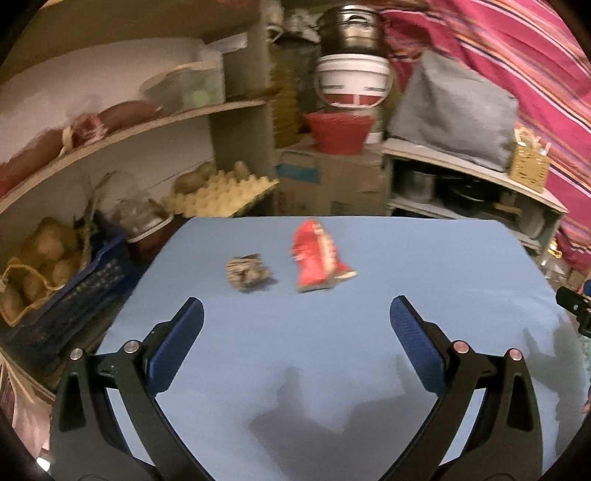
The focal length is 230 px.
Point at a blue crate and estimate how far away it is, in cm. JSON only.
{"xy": [109, 271], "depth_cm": 31.9}
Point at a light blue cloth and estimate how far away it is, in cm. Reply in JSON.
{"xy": [294, 386], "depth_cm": 18.1}
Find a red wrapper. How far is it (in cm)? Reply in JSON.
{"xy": [314, 252], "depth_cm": 28.0}
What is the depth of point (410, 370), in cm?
17.8
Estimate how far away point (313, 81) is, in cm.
83.1
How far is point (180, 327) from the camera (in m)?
0.08
